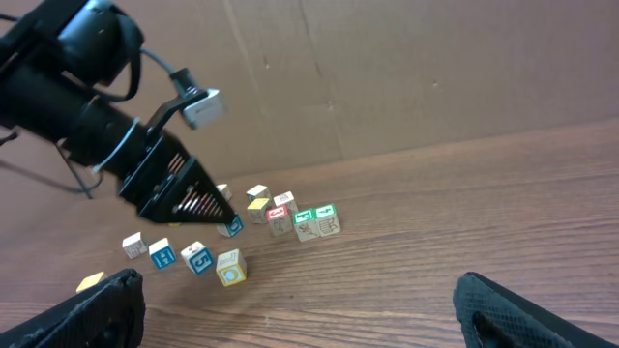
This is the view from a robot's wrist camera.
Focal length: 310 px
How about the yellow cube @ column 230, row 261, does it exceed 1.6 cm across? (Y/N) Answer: Y
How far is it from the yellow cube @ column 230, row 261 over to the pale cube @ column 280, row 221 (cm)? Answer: About 9.8 cm, straight-line.
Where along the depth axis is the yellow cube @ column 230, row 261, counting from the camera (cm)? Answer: 39.7 cm, roughly.
